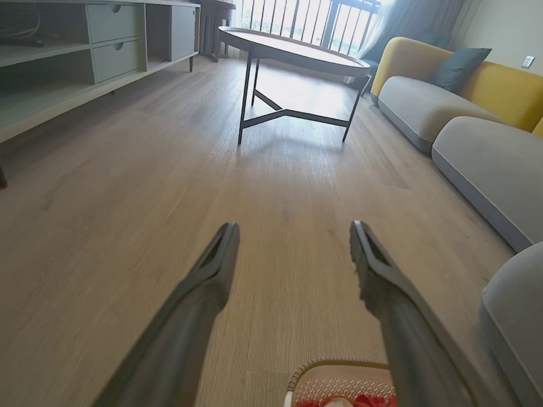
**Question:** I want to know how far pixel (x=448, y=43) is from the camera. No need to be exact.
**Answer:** Looks like 263 cm.

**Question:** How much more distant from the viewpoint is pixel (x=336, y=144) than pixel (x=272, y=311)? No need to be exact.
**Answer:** 93 cm more distance.

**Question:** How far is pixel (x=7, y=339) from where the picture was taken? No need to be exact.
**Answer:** The depth is 56 cm.

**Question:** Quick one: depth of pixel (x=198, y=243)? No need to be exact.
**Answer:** 82 cm or so.

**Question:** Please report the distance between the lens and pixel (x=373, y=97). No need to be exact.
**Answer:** Roughly 262 cm from the viewpoint.

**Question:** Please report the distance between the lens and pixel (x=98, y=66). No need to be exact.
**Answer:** Maybe 118 cm.

